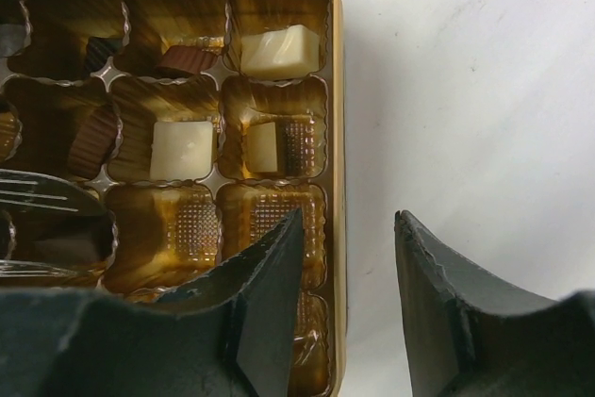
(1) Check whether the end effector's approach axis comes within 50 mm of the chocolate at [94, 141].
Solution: No.
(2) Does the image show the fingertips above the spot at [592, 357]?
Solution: Yes.
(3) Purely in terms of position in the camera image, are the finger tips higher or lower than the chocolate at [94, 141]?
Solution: Lower.
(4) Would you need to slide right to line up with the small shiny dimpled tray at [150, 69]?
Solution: No.
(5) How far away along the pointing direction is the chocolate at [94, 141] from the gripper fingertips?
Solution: 43 mm.
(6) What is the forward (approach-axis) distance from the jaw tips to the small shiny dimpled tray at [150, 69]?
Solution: 66 mm.
